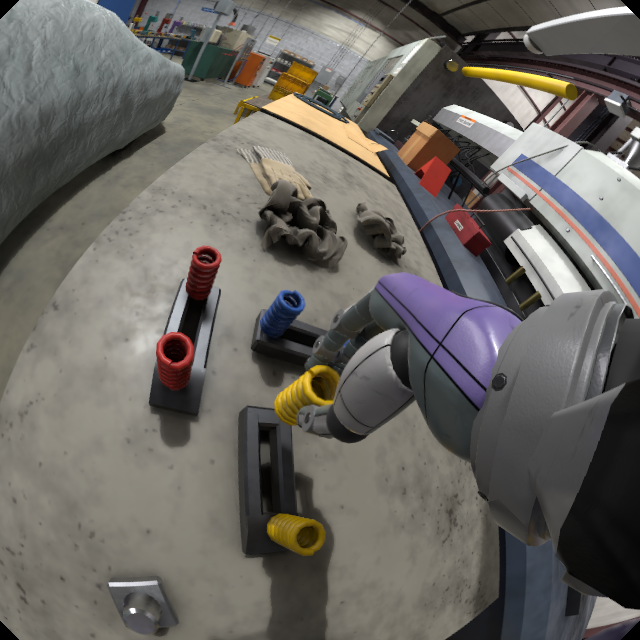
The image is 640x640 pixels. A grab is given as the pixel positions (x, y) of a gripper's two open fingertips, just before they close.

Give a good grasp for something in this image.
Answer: [[106, 612], [176, 590]]

